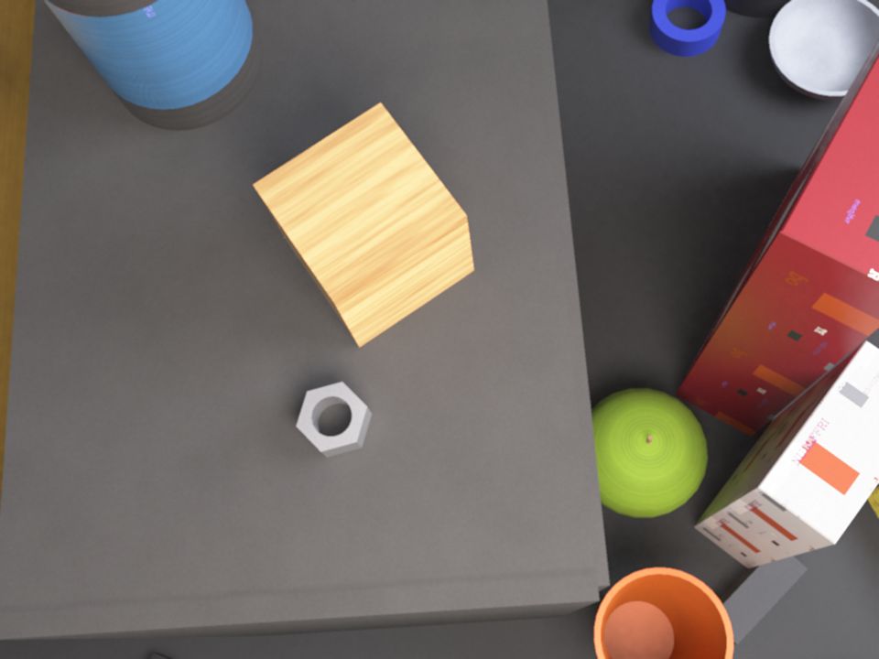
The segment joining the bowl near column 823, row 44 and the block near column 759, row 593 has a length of 38.0 centimeters.
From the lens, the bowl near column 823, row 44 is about 69.4 centimeters away.
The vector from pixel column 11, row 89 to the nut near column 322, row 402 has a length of 31.2 centimeters.
